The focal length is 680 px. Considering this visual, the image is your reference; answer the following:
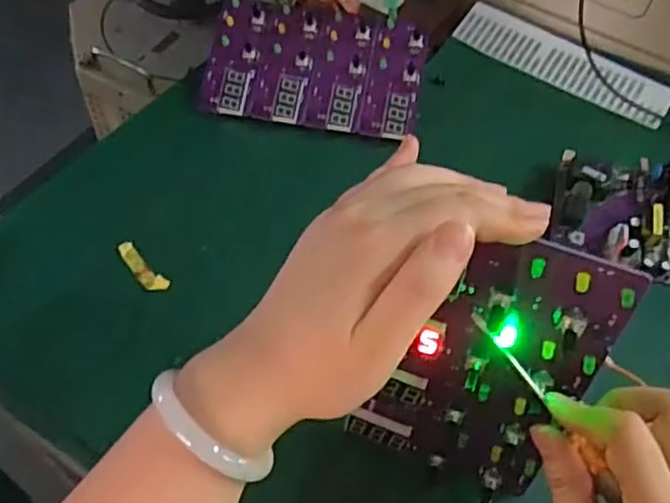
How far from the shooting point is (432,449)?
424 millimetres

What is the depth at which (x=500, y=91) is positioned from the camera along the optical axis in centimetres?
61.9

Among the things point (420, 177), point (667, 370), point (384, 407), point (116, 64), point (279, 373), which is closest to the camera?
point (279, 373)

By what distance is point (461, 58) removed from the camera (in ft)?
2.10

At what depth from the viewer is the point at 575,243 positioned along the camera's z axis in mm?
521

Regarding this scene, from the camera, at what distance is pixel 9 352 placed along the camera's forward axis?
1.543 ft

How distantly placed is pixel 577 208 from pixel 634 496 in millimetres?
277

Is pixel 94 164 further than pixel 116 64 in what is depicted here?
No

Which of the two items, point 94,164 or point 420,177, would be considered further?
point 94,164

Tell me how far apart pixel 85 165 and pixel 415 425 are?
33.4 centimetres

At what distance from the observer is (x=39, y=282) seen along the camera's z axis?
495 mm

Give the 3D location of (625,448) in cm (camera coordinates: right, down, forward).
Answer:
(12.7, 8.6, 29.7)

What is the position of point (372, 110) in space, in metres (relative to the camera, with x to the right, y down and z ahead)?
(0.032, -0.120, 0.580)

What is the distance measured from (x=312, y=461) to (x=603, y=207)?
0.29m

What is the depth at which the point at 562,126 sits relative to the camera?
0.60m

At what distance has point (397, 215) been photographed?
0.890 ft

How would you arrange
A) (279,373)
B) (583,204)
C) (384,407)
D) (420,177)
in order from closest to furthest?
1. (279,373)
2. (420,177)
3. (384,407)
4. (583,204)

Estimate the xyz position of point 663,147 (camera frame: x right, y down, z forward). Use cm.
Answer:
(28.3, -9.0, 58.1)

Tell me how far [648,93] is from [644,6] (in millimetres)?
76

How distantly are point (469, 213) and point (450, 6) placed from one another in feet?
1.52

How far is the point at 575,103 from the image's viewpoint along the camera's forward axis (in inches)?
24.23

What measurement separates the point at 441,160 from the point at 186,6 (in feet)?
1.75

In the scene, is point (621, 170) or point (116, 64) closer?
point (621, 170)
